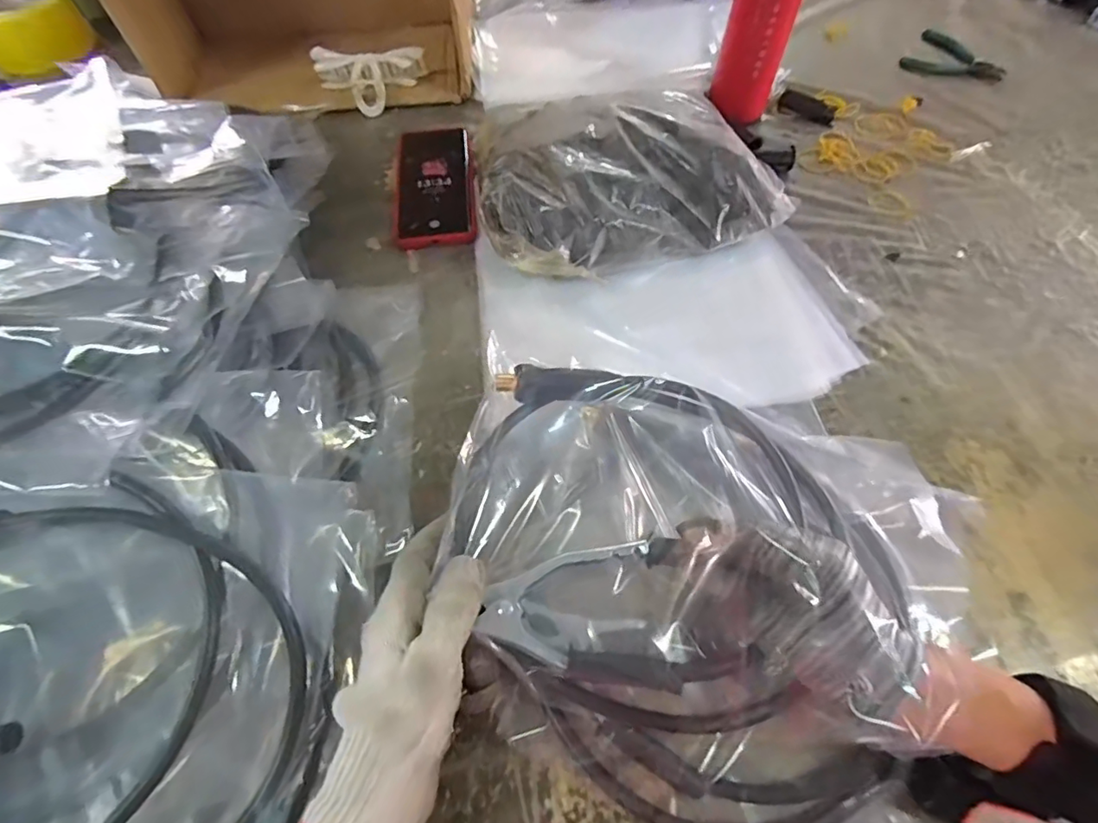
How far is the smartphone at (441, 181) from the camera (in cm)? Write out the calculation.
Opposite edges: (436, 129), (436, 245)
True size parallel to the image plane ≈ 12.0 cm
Size in the image = 245 - 129 = 116 px
Focal length ≈ 530 px
Depth = focal length × true size / size in the image = 530 × 12.0 / 116 = 54.8 cm
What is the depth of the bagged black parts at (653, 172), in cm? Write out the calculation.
Opposite edges: (483, 227), (782, 180)
True size parallel to the image plane ≈ 28.6 cm
Size in the image = √((782 - 483)² + (227 - 180)²) = 303 px
Depth = focal length × true size / size in the image = 530 × 28.6 / 303 = 50.0 cm
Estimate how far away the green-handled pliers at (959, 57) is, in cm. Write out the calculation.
Opposite edges: (903, 56), (1000, 80)
True size parallel to the image plane ≈ 12.5 cm
Size in the image = √((1000 - 903)² + (80 - 56)²) = 100 px
Depth = focal length × true size / size in the image = 530 × 12.5 / 100 = 66.2 cm
